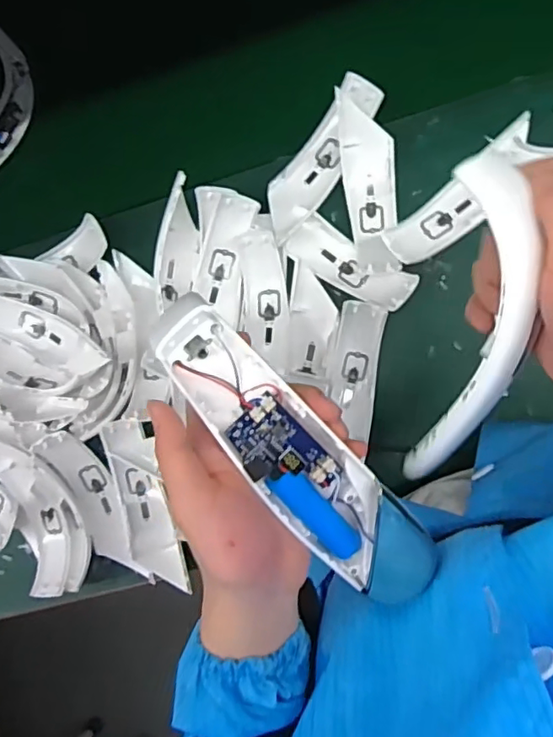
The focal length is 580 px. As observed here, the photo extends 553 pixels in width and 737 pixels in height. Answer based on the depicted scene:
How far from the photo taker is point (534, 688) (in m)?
0.217

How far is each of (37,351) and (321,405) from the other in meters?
0.418

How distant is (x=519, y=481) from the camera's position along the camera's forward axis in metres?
0.433

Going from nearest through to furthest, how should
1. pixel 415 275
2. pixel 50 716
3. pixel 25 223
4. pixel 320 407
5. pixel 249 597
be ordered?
pixel 249 597 → pixel 320 407 → pixel 415 275 → pixel 25 223 → pixel 50 716

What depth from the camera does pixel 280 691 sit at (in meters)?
0.288

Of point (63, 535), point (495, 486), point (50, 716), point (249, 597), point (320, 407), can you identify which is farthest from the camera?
point (50, 716)

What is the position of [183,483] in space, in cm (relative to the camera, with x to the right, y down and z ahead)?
(-4.4, 5.4, 27.2)

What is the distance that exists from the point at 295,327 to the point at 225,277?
90mm

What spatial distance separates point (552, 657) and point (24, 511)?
0.531 metres

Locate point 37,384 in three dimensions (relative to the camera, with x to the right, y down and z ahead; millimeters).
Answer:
(-252, 16, 609)

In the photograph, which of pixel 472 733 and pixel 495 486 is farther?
pixel 495 486

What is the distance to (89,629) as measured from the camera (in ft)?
4.891

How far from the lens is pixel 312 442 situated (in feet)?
1.001

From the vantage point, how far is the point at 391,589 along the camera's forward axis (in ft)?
1.094

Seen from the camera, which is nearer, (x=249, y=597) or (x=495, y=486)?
(x=249, y=597)

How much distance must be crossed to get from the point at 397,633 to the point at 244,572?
11.4 centimetres

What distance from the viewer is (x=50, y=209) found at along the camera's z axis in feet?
3.254

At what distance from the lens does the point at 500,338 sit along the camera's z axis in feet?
0.920

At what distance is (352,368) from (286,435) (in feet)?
0.993

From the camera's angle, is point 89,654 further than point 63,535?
Yes

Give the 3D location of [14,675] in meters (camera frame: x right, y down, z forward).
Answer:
(-0.631, 0.739, 1.390)

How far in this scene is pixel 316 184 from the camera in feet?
1.946

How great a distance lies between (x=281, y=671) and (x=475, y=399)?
0.171m
